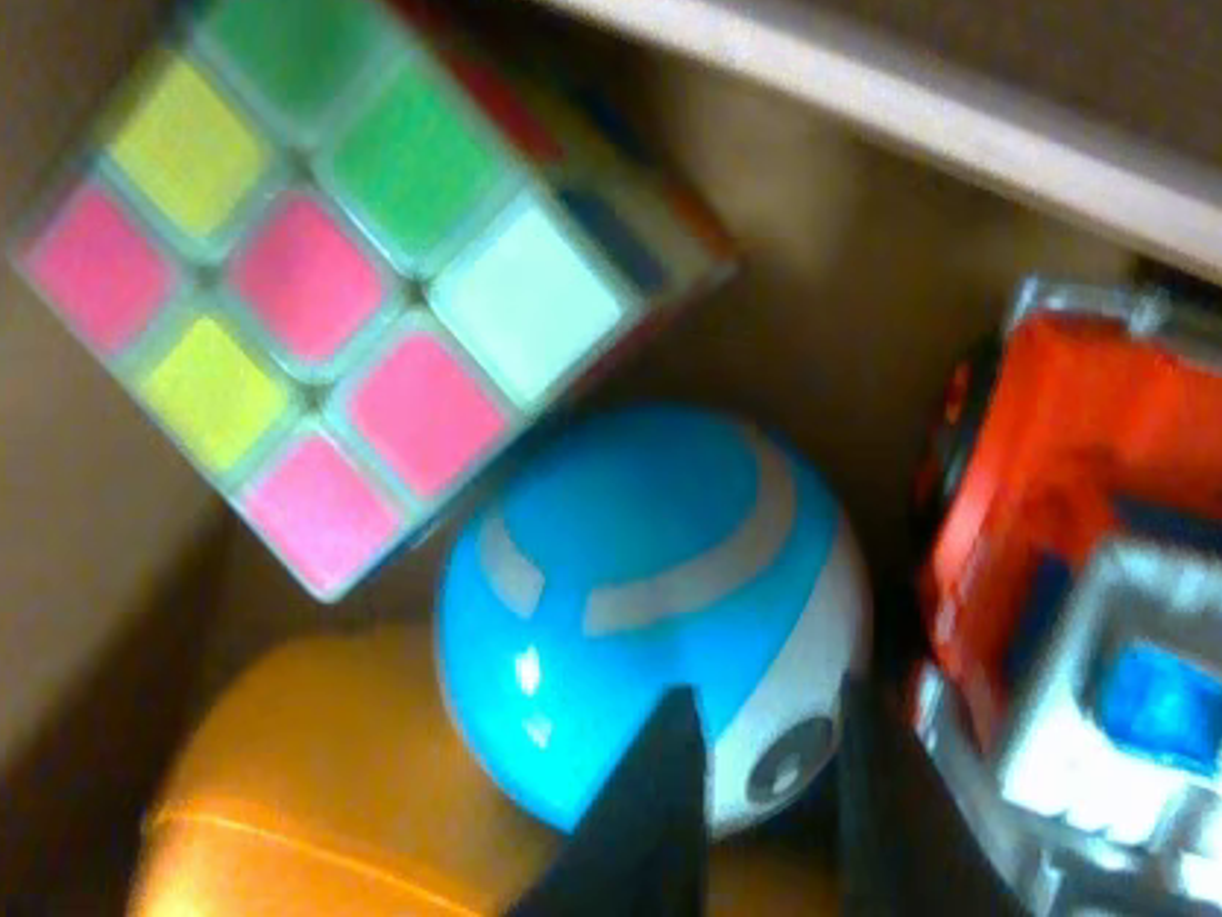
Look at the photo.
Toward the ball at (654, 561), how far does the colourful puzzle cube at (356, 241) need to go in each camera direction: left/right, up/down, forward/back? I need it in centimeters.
3.6 to the right, 4.0 down, 0.6 forward
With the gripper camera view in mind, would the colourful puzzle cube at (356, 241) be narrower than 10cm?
Yep.
